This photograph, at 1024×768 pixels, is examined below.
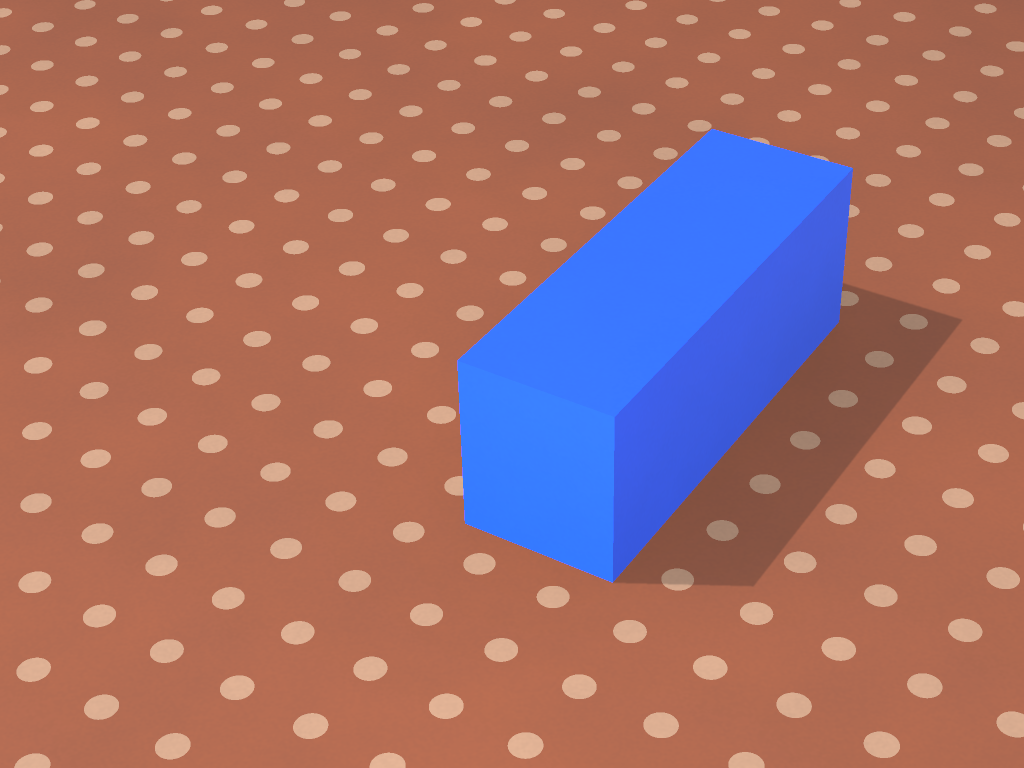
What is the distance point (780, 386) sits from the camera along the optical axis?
0.389 m

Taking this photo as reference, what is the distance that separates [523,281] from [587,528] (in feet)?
0.304

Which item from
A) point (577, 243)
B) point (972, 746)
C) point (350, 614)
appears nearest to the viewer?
point (972, 746)

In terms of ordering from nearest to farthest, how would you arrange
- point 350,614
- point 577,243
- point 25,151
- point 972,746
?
point 972,746 < point 350,614 < point 577,243 < point 25,151

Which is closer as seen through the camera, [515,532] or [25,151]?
[515,532]

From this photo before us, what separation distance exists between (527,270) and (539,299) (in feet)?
0.241

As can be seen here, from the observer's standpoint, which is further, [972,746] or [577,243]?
[577,243]

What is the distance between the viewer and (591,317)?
347 mm

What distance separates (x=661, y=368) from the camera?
335 millimetres

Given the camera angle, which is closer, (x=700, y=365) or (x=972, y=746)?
(x=972, y=746)

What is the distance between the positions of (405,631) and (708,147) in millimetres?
118

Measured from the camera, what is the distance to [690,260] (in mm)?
361

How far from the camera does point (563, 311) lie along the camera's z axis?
1.145 feet

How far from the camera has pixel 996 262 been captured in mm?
423

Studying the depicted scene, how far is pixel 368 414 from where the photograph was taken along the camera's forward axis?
38.6cm

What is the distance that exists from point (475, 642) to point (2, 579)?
84mm

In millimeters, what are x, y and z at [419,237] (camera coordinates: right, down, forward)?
(-20, -32, 436)

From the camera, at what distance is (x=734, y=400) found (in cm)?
36.9

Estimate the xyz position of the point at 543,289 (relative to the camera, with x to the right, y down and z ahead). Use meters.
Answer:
(0.006, -0.017, 0.354)

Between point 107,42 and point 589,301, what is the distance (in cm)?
21.4

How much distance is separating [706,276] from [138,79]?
0.650 ft

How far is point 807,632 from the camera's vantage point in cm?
33.5

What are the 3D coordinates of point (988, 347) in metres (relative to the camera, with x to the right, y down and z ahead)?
(0.095, -0.007, 0.399)
